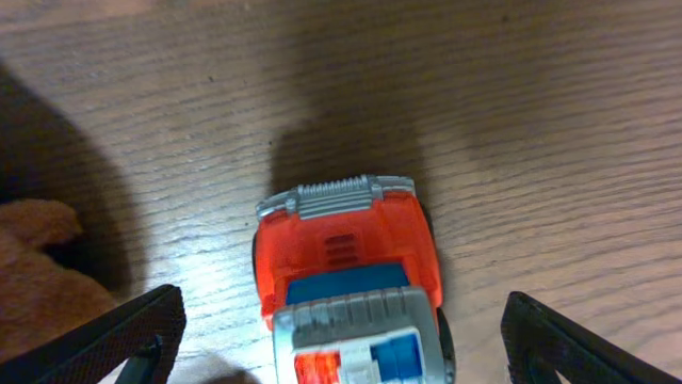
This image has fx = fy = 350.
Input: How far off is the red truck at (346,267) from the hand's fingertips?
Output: Looks like 1.4 cm.
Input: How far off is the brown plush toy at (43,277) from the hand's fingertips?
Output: Looks like 10.4 cm.
